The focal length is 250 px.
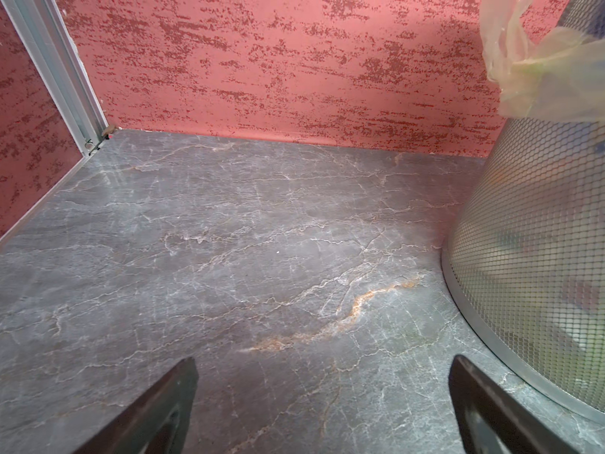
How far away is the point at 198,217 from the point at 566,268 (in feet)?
1.01

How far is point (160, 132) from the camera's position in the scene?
39.5cm

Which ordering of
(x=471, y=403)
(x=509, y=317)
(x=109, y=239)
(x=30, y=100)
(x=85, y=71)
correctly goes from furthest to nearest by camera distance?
1. (x=85, y=71)
2. (x=30, y=100)
3. (x=109, y=239)
4. (x=509, y=317)
5. (x=471, y=403)

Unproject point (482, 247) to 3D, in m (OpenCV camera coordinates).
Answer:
(0.156, 0.017, 0.208)

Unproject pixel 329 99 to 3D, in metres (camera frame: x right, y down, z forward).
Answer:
(0.044, -0.188, 0.399)

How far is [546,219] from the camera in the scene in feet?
0.50

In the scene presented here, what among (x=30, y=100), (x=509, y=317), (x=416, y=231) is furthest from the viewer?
(x=30, y=100)

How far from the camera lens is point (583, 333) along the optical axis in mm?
145

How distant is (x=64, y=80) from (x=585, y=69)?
52.1 centimetres

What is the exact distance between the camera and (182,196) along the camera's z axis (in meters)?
0.30

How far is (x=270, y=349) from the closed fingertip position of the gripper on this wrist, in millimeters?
111

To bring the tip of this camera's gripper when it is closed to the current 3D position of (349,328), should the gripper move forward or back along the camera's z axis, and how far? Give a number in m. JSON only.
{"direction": "forward", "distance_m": 0.115}

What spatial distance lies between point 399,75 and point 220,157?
28.8 cm

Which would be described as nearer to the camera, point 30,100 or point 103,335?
point 103,335

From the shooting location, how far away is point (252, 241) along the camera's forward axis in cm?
26.6

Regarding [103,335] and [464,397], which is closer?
[464,397]

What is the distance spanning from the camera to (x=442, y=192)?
354mm

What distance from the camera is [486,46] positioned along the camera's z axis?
0.541 feet

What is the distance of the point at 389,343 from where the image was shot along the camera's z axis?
0.663 ft

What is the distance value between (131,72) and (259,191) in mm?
251

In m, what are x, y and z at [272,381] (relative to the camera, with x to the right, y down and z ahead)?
(-0.020, 0.100, 0.180)

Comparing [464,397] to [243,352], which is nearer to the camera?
[464,397]

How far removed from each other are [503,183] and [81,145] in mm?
529

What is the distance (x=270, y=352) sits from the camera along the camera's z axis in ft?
0.63

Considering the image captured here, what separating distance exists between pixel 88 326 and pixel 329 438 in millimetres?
186

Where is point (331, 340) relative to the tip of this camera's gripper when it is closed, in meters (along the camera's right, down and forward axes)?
(0.017, 0.034, 0.108)

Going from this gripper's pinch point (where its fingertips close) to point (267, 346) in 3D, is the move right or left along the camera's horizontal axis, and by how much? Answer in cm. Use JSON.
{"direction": "left", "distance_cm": 3.2}
